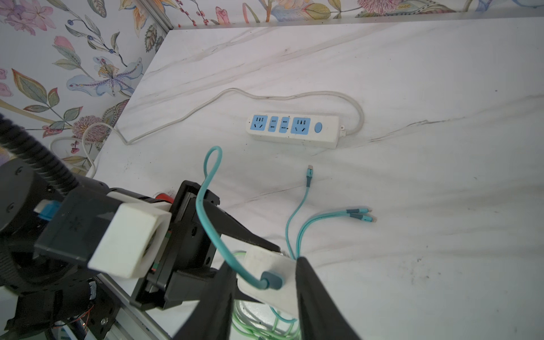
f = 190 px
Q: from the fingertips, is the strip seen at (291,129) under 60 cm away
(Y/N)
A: Y.
